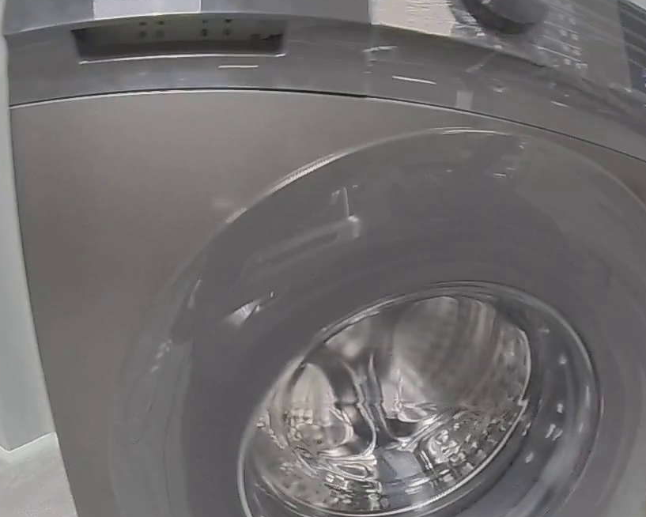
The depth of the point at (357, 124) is 243 millimeters.
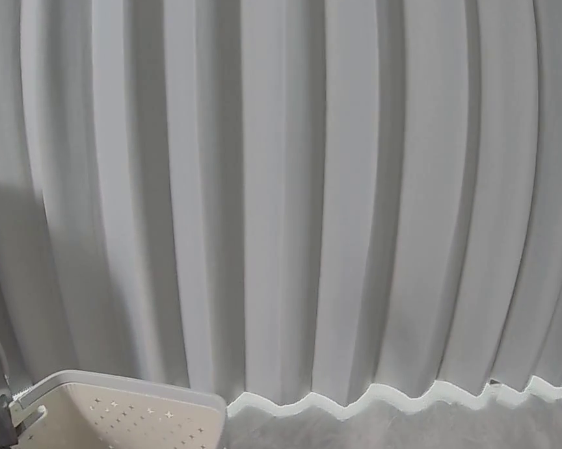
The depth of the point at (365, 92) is 815 millimeters.
